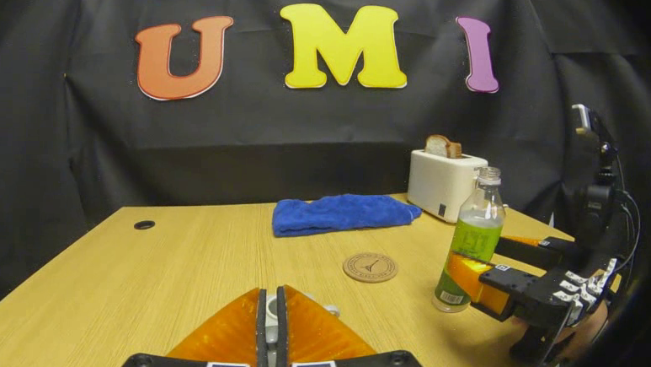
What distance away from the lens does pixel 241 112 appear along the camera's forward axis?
658 mm

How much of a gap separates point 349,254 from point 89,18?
111.6 centimetres

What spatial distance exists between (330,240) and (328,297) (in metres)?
0.18

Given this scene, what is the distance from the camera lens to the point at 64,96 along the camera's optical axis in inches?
19.35

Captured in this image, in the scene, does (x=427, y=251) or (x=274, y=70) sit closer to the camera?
(x=427, y=251)

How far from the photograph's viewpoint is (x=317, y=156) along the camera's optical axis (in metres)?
0.71

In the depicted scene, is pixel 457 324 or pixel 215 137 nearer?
pixel 457 324

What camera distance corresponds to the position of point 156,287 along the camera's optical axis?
1.004 feet

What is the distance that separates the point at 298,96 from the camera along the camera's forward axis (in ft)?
2.21

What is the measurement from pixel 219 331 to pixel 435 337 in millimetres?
267

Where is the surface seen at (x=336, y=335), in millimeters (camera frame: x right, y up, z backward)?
(8, -70, -95)

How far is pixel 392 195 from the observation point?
76.4cm

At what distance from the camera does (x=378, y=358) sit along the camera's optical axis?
7.2 cm

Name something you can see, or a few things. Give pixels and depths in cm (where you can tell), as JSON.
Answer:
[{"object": "blue cloth", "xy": [339, 214], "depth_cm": 58.6}, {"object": "teapot lid", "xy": [274, 312]}]

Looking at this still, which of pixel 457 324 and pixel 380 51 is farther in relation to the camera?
pixel 380 51

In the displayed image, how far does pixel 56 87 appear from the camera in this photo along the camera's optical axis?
455mm

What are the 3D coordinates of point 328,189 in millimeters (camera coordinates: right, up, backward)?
(10, -18, -739)

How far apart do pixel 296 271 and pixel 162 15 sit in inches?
34.70
